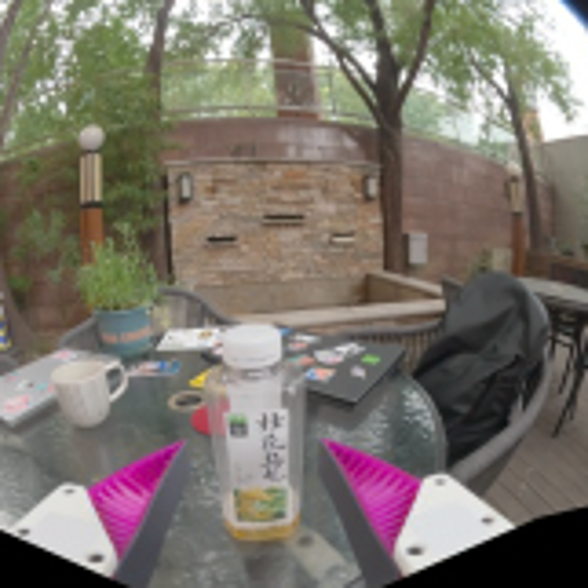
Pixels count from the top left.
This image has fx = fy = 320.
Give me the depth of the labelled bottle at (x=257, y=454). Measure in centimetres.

20.0 cm.

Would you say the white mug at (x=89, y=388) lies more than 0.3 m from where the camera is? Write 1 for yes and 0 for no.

1

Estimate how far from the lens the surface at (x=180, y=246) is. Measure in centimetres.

336.0 cm.

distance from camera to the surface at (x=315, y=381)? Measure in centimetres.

50.7 cm.

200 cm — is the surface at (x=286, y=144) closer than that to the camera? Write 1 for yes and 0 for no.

0

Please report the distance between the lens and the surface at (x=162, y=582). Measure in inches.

6.2 in.

